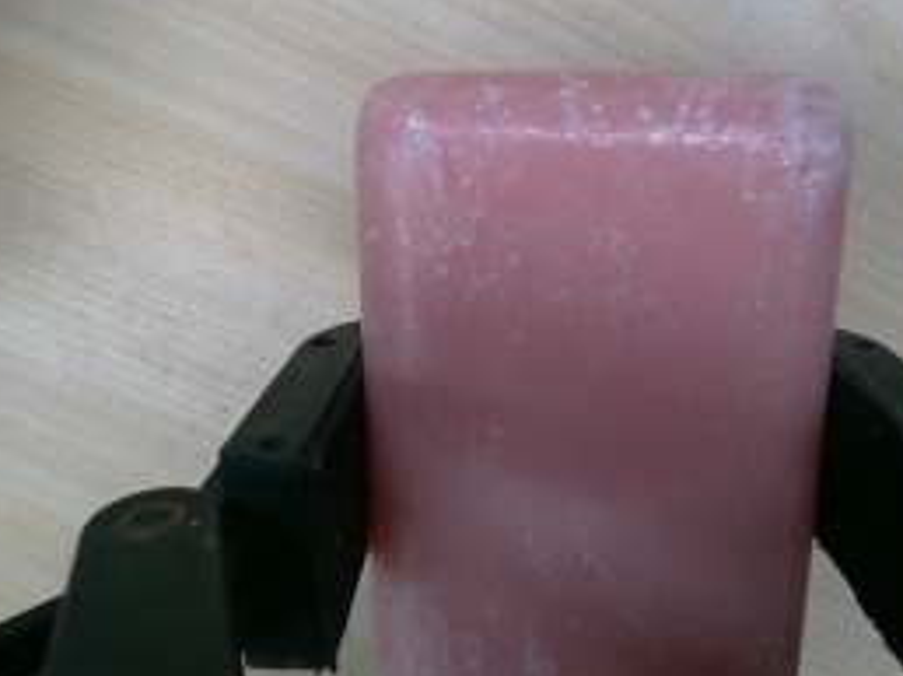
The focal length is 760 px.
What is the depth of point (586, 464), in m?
0.083
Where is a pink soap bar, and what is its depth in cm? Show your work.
Pixel: (603, 211)
Endpoints: (369, 397), (824, 397)
Apparent size = 824 - 369 = 455 px
Real size: about 5.0 cm
Depth = focal length * real size / apparent size = 760 * 5.0 / 455 = 8.4 cm
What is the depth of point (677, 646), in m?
0.086
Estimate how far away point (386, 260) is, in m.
0.080
